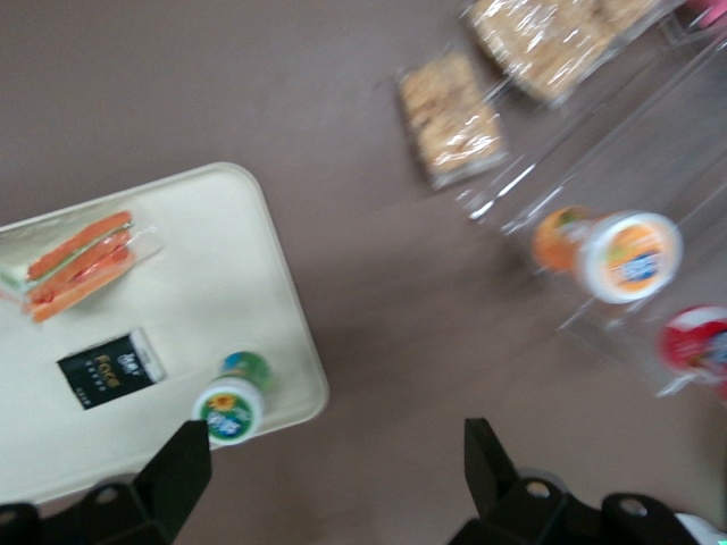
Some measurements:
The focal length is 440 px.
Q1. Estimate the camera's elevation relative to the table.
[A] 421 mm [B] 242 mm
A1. [A] 421 mm

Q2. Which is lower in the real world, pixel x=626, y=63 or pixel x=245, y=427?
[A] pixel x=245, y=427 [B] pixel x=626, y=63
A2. [B] pixel x=626, y=63

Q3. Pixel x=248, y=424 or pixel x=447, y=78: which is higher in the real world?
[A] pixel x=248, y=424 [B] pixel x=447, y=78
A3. [A] pixel x=248, y=424

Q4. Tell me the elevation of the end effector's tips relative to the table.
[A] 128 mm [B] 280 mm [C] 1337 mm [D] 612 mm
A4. [B] 280 mm

